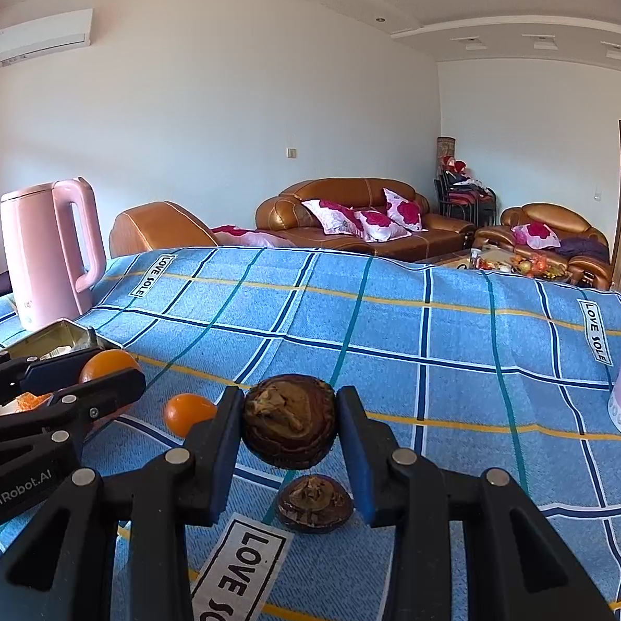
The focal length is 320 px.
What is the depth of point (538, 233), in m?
2.34
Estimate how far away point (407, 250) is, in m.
2.35
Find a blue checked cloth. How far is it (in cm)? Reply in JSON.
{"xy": [482, 373], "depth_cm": 25.5}
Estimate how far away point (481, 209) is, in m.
3.12
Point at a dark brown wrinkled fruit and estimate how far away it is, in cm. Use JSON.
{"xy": [290, 410], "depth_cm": 10.5}
